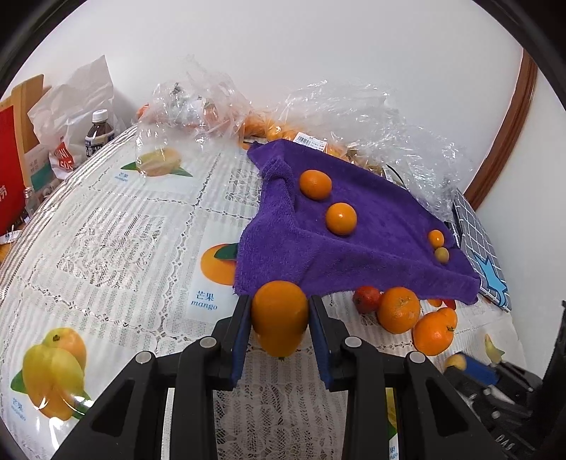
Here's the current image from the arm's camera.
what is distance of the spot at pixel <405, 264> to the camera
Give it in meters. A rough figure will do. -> 0.18 meters
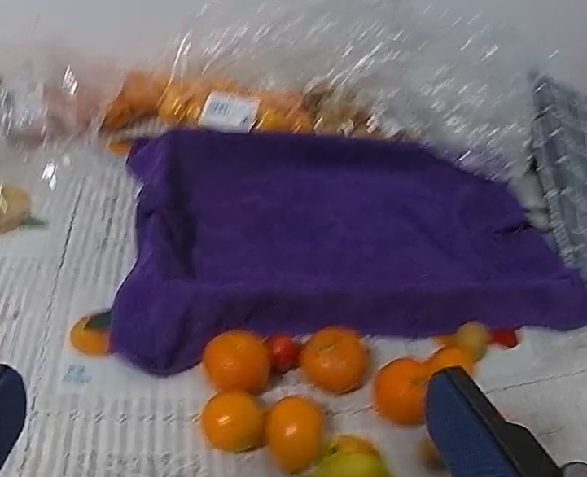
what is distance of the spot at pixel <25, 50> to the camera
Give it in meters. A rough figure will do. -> 0.43 meters
